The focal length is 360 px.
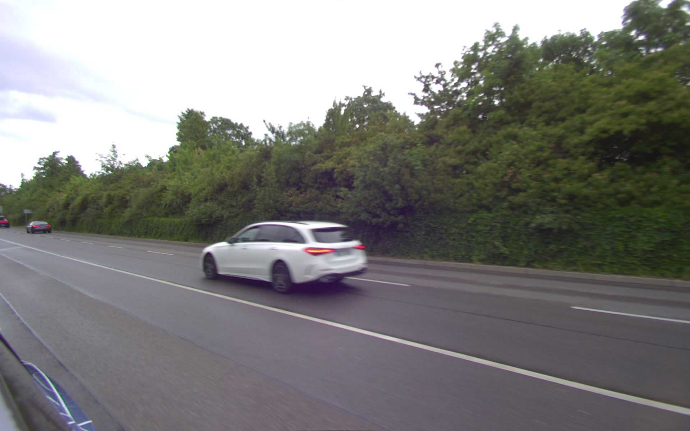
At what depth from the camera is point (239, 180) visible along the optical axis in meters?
19.7

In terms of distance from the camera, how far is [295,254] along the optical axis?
22.8ft

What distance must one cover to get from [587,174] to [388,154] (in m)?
6.14

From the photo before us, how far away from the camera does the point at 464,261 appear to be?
35.5 feet

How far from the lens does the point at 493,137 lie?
12.0m

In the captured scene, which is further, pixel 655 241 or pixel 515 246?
pixel 515 246

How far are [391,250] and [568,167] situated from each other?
6637 mm

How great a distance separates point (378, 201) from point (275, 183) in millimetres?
6519

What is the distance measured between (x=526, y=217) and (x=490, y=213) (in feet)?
3.42

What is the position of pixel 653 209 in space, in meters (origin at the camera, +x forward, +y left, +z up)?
(8.34, -7.30, 0.11)

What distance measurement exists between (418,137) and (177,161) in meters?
24.8

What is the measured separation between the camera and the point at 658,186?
27.5 ft

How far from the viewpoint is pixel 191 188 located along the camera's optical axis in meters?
24.7

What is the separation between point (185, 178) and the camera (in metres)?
26.8

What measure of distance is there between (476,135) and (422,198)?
3.18 meters

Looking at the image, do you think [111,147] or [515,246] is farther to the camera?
[111,147]

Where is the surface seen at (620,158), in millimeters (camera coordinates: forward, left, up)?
(9850, -7702, 1487)

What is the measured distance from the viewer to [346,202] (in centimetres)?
1522

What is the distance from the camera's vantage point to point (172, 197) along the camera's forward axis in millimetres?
25384

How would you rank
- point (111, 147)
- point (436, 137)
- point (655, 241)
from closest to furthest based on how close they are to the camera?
point (655, 241), point (436, 137), point (111, 147)

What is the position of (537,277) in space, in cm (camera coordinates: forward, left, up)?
(856, -472, -147)

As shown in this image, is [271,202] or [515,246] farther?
[271,202]

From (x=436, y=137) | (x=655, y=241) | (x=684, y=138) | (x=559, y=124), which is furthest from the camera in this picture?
(x=436, y=137)
